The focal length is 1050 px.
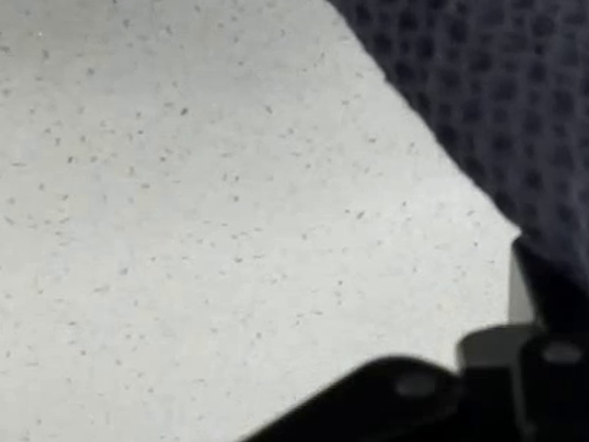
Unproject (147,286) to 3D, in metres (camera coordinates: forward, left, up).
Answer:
(0.434, 0.059, -0.026)

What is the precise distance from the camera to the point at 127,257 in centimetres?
42.0

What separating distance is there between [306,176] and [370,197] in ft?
0.099

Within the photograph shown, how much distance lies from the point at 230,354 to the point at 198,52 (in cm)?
16.3

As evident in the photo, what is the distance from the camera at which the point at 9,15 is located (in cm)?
33.7

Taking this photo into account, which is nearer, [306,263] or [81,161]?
[81,161]

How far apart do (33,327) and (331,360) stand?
0.135 metres

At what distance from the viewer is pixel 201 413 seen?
1.636 feet

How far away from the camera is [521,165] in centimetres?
14.9

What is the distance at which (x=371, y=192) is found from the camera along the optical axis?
16.51 inches

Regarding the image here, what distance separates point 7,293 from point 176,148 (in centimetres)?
9.5

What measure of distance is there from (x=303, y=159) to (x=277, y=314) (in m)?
0.088

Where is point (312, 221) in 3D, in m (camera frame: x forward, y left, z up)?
(0.425, -0.008, 0.000)

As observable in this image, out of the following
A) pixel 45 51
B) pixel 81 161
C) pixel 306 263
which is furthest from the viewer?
pixel 306 263

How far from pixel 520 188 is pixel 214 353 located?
335 mm

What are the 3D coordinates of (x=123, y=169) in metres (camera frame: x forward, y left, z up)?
(0.389, 0.062, 0.019)

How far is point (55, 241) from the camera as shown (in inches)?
16.04

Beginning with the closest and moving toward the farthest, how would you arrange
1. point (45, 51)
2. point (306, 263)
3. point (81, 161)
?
point (45, 51) < point (81, 161) < point (306, 263)

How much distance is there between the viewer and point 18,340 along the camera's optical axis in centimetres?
44.1

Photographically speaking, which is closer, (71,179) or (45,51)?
(45,51)

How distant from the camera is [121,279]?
42.7cm

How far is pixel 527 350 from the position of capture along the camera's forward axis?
122 millimetres
